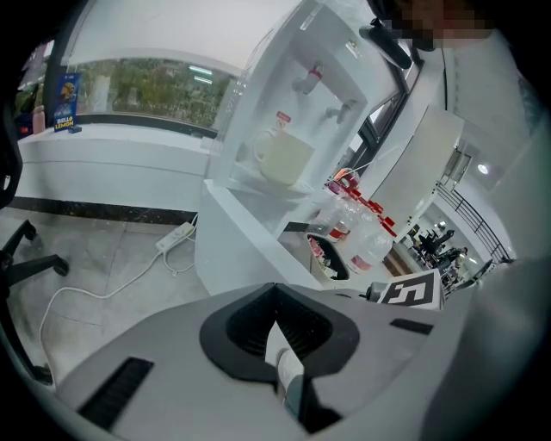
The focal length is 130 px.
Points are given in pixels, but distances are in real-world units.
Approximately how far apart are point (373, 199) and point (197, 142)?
5.023ft

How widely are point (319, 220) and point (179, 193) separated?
0.93 m

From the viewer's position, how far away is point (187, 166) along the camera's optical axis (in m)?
0.43

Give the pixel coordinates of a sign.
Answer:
[65,102]

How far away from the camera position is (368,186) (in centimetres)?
116.2

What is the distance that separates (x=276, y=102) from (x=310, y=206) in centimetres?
74.4

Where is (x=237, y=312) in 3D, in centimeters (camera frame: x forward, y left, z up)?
(6.1, 2.0, -5.1)

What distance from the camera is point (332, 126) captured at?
279 millimetres

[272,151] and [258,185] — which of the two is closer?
[272,151]

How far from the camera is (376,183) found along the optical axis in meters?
1.10

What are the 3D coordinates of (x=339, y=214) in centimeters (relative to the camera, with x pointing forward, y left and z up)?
(87.1, -46.5, 3.8)

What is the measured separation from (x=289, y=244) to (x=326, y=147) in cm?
66.9

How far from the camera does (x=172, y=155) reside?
0.38 meters

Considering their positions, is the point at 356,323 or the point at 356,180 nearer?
the point at 356,323

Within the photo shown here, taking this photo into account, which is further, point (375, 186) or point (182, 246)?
point (375, 186)

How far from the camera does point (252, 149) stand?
25.7cm

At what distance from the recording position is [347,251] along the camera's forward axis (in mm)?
754

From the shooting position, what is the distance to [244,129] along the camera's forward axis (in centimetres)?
20.1
